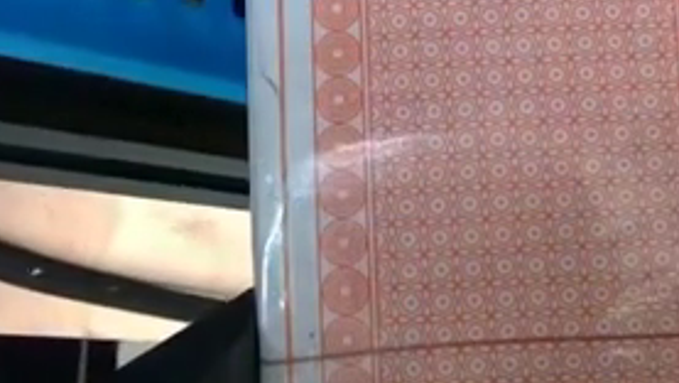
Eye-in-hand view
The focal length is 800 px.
Checking the spot at pixel <364, 160> against the spot at pixel <153, 114>, the farther from the camera turns out to be the spot at pixel <153, 114>.
The estimated depth of the spot at pixel <275, 293> from the camera is 98 millimeters.
The spot at pixel <6, 42> sits 111 millimeters from the camera.
The distance of the spot at pixel <153, 114> from the spot at pixel <462, 42> is about 106 millimeters.
Looking through the camera, the spot at pixel <427, 126> is about 97 millimeters away.
The image puts the spot at pixel <462, 42> at a depth of 97 millimeters.
